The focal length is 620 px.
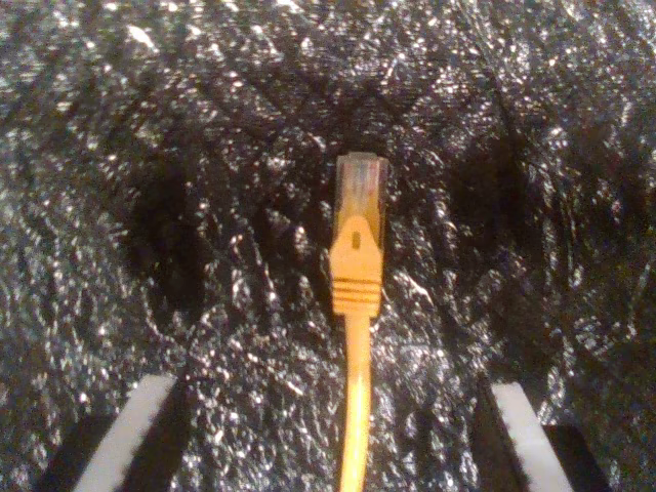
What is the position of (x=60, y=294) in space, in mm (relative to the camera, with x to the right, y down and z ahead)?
(-66, 12, 152)

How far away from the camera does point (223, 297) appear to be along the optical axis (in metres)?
0.157

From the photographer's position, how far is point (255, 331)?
0.531 ft

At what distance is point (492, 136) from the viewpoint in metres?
0.151

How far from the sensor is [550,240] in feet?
0.533

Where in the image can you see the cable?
[356, 309]

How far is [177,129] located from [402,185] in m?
0.054

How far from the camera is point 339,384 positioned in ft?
0.560

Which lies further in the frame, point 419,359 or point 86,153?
point 419,359

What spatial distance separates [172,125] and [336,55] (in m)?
0.040

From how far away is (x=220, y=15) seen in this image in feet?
0.445

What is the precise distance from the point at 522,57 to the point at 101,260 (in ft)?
0.361

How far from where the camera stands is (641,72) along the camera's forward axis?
0.150m

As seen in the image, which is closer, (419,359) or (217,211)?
(217,211)

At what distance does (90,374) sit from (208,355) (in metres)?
0.030

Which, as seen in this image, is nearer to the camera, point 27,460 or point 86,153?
point 86,153

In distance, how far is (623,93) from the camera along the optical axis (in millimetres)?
151

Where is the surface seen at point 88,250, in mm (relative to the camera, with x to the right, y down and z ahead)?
(-59, 2, 149)
